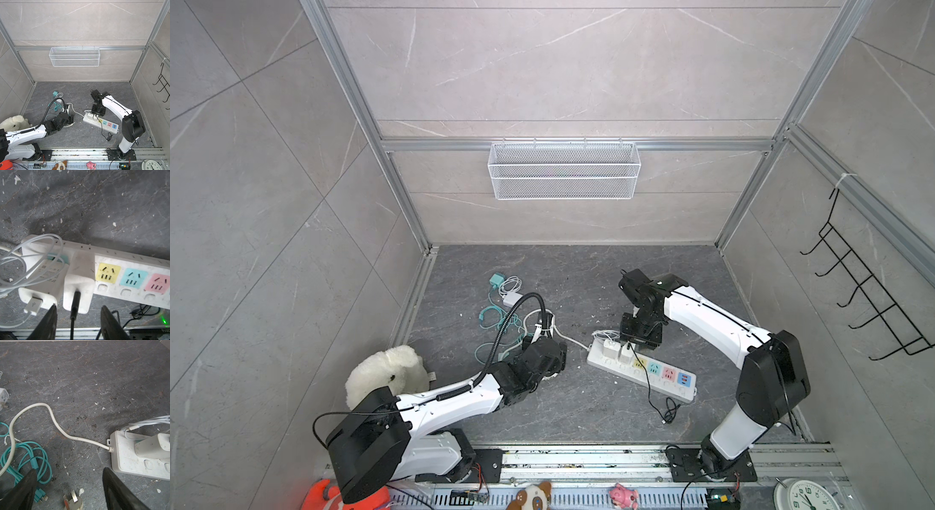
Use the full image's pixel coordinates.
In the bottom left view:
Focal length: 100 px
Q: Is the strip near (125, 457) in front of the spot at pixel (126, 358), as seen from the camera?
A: Yes.
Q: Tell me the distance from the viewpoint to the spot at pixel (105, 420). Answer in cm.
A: 26.8 centimeters.
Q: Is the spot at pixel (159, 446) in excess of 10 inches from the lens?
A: No.
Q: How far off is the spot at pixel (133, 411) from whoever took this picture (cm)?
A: 30.5 centimeters.
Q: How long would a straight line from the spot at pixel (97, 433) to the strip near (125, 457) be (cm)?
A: 7.6 centimeters.
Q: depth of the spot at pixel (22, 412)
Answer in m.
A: 0.215 meters.
